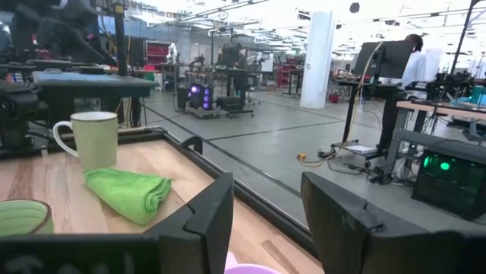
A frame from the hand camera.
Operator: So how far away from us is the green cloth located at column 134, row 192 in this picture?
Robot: ~417 millimeters.
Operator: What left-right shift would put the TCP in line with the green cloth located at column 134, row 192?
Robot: 197 millimeters left.
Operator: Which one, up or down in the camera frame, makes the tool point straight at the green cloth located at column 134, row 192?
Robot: Down.
